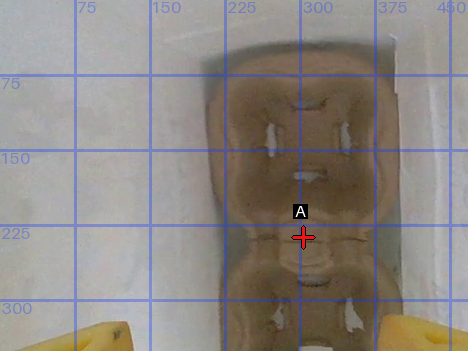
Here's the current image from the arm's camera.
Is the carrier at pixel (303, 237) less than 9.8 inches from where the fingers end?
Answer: Yes.
